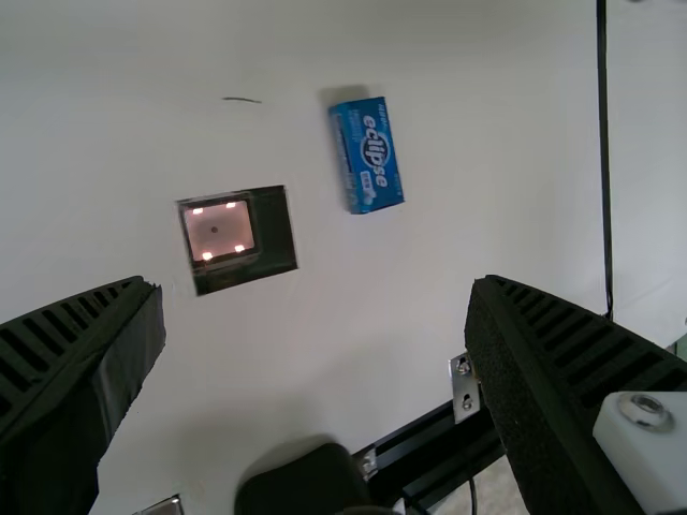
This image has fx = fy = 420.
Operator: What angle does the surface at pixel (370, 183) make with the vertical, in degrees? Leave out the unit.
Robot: 86
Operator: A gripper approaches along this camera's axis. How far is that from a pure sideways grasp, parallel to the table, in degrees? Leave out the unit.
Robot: 59
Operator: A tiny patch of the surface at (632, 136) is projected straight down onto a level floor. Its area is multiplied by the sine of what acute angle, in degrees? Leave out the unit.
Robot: 90
